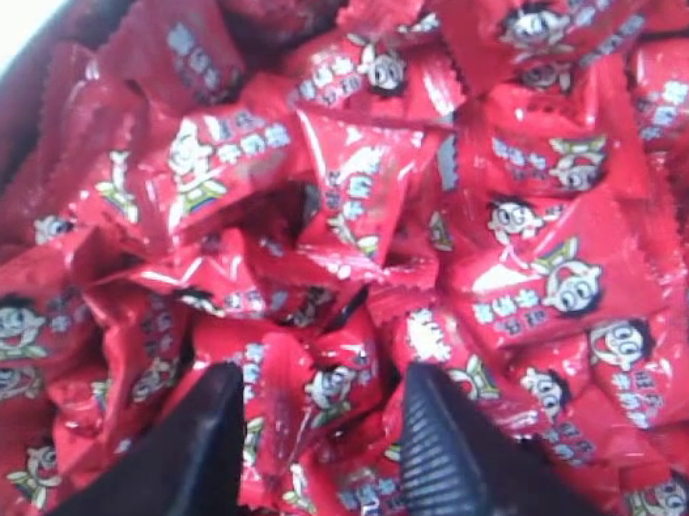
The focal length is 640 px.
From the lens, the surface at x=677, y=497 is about 15.5 cm away.
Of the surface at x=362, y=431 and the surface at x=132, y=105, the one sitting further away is the surface at x=362, y=431.
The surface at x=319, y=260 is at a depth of 13.8 cm.
